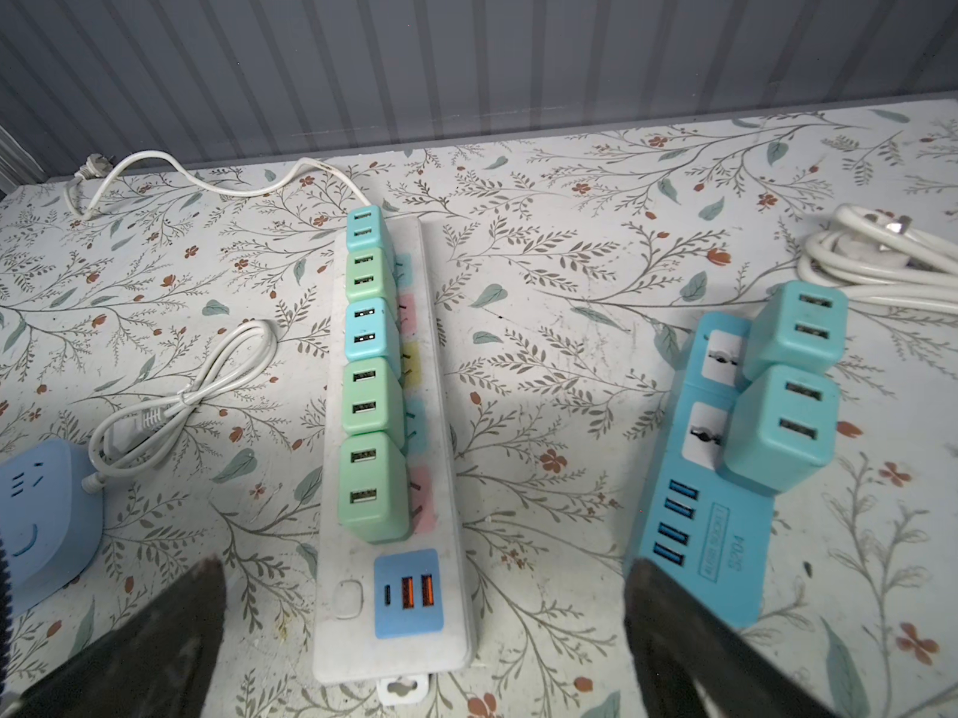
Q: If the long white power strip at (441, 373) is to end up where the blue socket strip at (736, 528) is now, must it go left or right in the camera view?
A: Right.
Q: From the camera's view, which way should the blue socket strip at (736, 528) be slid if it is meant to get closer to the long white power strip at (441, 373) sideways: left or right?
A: Left.
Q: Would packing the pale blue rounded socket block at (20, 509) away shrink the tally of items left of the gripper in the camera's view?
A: Yes.
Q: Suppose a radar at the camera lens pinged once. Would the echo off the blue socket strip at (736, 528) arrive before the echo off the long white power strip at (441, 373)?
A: Yes.
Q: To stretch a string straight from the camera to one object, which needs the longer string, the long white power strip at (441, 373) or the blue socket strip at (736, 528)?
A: The long white power strip.
